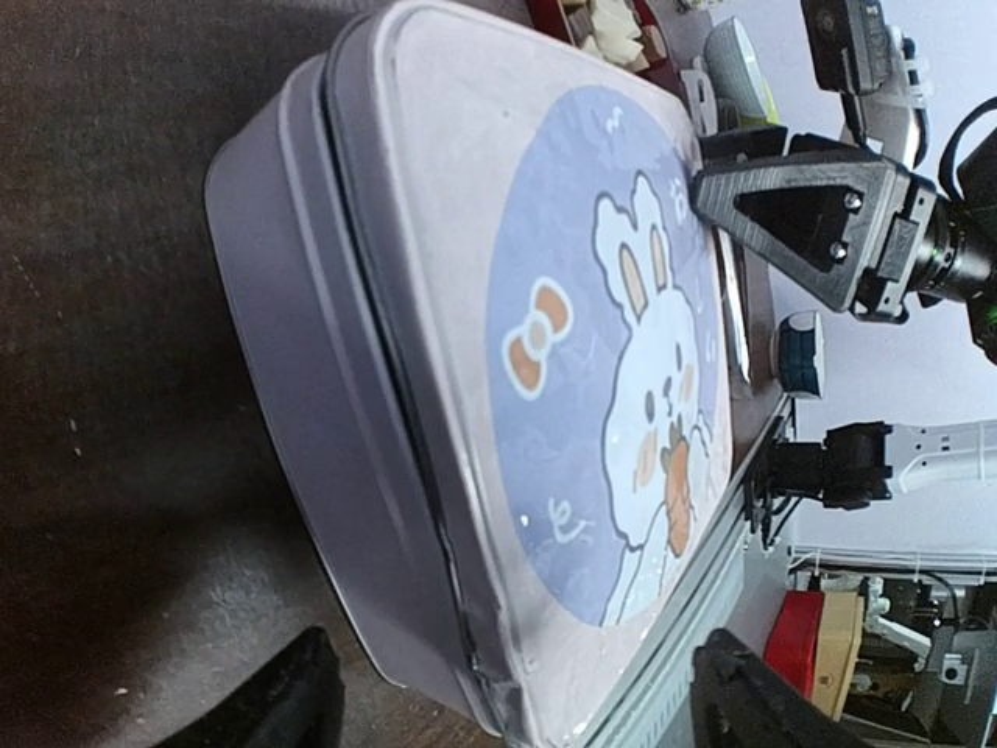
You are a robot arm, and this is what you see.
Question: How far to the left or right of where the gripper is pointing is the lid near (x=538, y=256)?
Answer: Right: 0.4cm.

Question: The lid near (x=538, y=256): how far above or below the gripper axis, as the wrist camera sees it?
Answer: Up: 6.9cm.

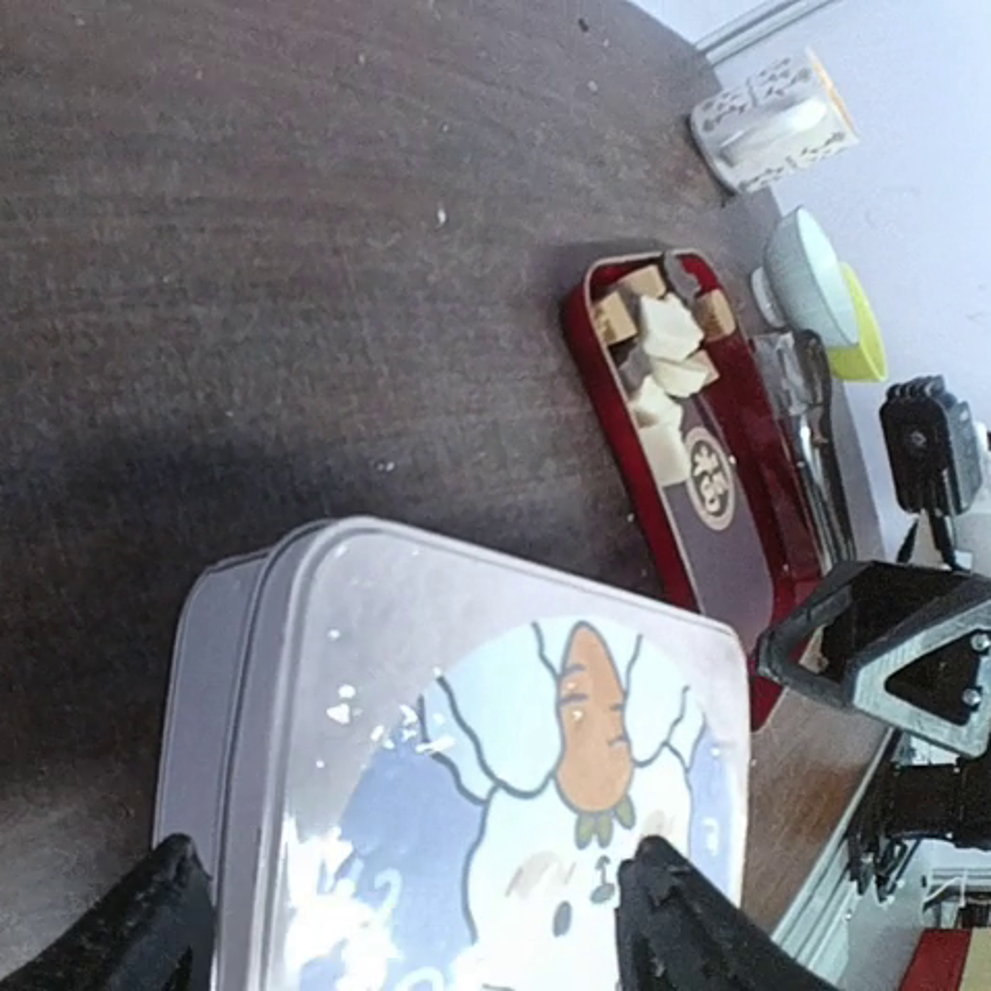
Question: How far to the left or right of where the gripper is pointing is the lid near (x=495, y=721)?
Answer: Right: 1.7cm.

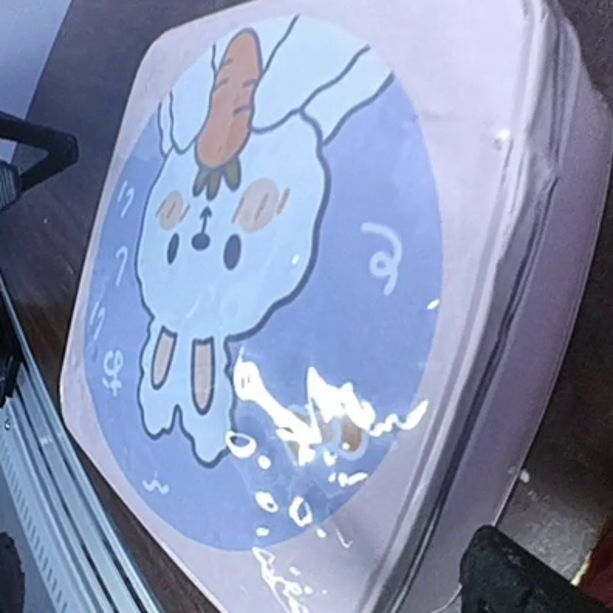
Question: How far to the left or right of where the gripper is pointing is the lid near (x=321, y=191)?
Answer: Right: 2.0cm.

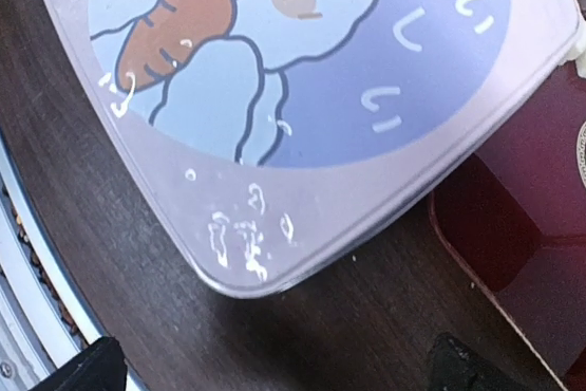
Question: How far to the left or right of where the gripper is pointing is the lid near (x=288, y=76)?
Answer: Right: 0.4cm.

